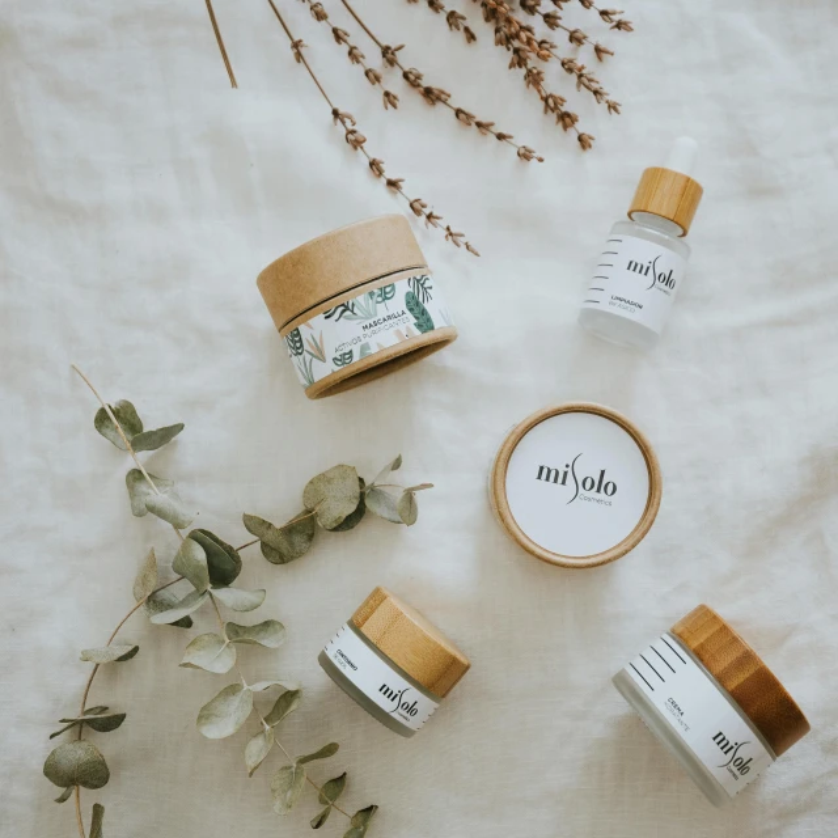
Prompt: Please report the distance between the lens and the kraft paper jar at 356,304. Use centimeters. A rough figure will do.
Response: 48

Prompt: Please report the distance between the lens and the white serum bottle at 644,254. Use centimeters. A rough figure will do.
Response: 50

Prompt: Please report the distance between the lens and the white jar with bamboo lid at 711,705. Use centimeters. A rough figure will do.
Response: 48

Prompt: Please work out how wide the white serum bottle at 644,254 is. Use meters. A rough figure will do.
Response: 0.03

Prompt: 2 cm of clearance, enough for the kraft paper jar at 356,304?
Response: no

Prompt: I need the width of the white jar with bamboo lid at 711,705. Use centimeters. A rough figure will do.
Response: 6

